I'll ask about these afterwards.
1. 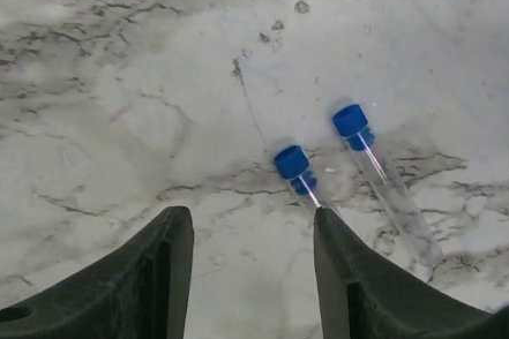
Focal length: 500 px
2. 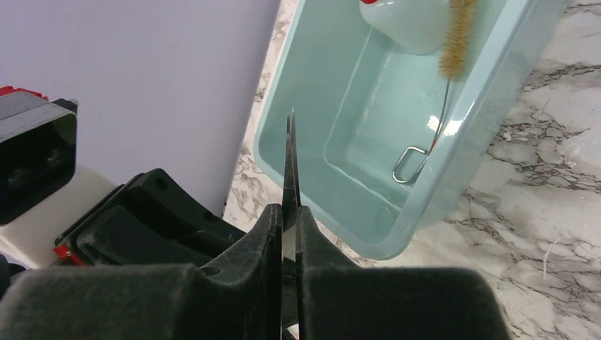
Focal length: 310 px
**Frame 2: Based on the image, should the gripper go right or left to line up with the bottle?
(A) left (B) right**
(B)

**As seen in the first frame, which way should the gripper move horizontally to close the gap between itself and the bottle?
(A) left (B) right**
(B)

